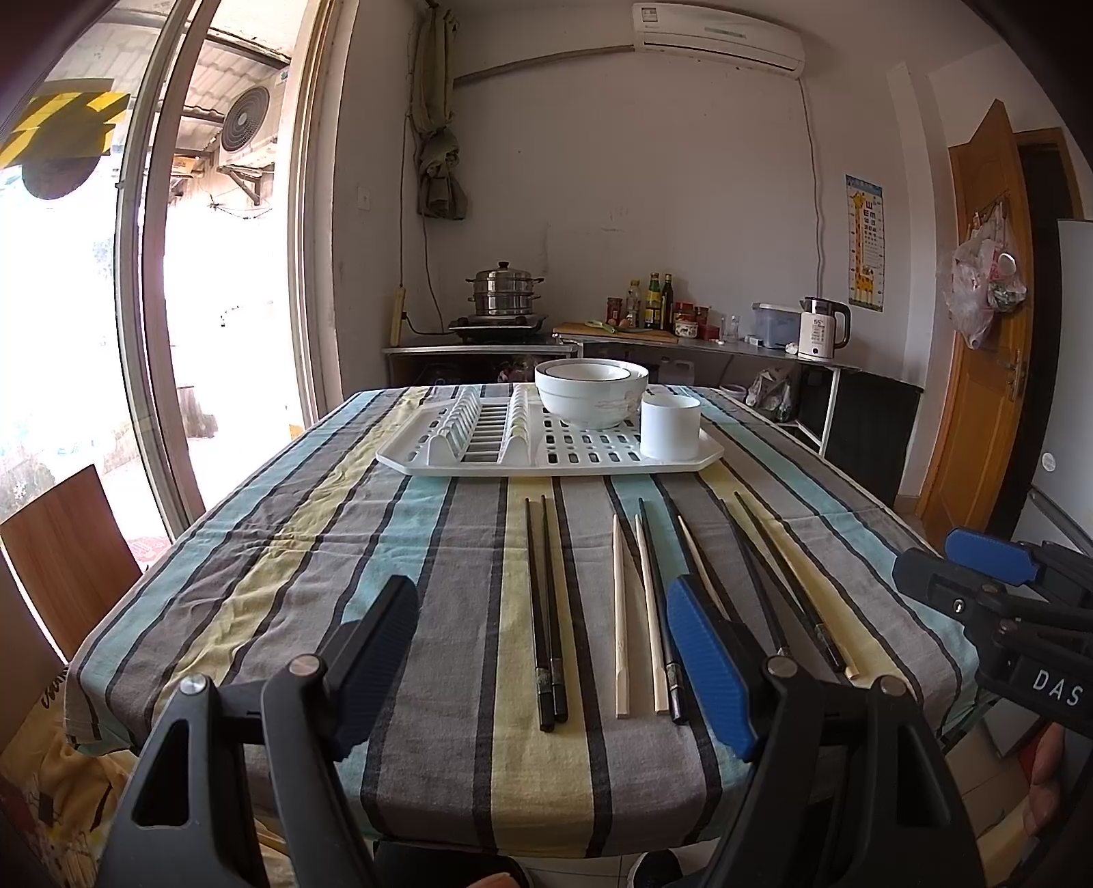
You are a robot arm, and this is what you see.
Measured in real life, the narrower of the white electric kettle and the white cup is the white cup.
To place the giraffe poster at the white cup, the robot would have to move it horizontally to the left in the image.
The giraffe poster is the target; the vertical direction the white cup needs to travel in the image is up.
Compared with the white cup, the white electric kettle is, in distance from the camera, farther.
